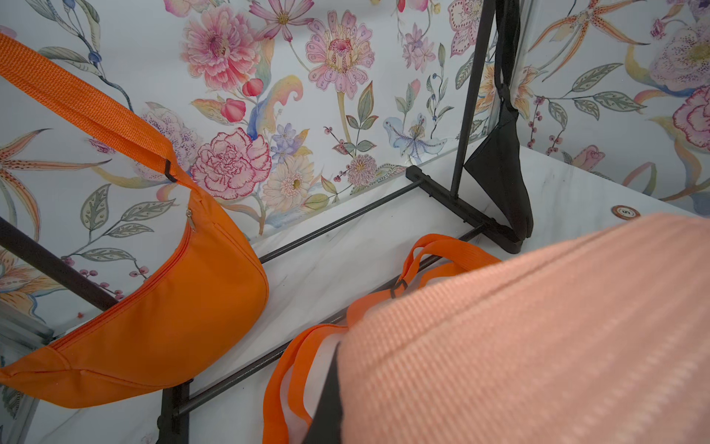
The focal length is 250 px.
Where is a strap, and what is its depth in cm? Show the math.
Pixel: (97, 114)
Edge pixels: (85, 132), (107, 96)
Size in the image = sqrt((107 - 85)^2 + (132 - 96)^2) = 42 px
Actual size: about 3.8 cm
Distance = focal length * actual size / size in the image = 250 * 3.8 / 42 = 22.6 cm
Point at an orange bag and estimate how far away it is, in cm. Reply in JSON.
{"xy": [161, 335], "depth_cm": 32.0}
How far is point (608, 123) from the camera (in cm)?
56.0
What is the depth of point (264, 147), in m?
0.509
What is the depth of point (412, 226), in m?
0.530
